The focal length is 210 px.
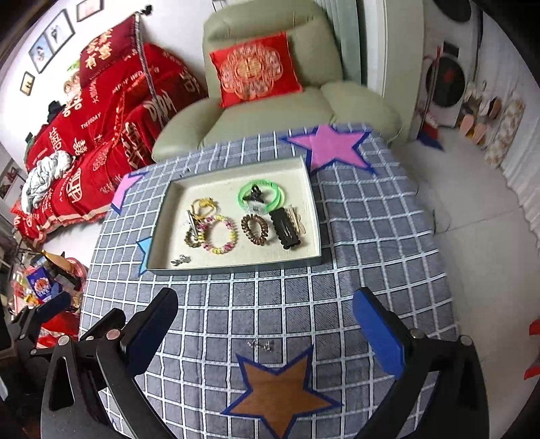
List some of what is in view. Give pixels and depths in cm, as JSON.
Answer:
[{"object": "tray", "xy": [315, 215], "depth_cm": 31.2}]

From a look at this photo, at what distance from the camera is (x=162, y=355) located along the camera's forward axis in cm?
26.6

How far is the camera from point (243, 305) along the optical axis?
0.292 meters

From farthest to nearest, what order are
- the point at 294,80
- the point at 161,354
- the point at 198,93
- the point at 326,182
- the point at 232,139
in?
the point at 198,93, the point at 294,80, the point at 232,139, the point at 326,182, the point at 161,354

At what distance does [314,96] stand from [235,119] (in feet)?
1.196

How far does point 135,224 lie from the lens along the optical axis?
42.9cm

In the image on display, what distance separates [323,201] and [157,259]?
1.052 ft

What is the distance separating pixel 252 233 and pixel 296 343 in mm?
184

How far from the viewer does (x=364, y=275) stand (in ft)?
0.907

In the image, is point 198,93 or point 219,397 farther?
point 198,93

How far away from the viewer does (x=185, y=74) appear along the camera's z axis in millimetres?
1111

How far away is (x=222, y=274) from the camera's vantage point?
324mm

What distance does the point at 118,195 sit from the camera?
1.694 feet

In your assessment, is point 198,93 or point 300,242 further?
point 198,93

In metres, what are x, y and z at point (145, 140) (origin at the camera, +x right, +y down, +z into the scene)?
(-0.575, -0.436, 0.819)

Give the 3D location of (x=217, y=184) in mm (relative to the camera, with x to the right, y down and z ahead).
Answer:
(-99, -98, 426)

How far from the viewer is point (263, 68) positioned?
0.762 metres

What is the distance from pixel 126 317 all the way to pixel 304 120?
0.760 metres
